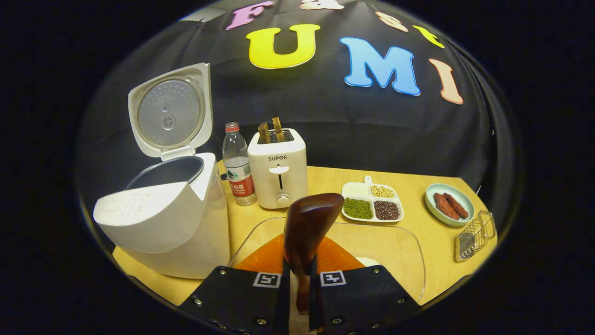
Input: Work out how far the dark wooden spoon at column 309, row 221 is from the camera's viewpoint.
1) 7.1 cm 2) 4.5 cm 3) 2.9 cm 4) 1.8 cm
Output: 1
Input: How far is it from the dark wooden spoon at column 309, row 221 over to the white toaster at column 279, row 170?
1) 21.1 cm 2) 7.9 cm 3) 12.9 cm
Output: 1
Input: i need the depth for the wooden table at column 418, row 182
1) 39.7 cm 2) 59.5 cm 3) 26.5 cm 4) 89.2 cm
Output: 1
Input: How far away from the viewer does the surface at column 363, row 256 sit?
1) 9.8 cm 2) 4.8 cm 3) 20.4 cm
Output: 3
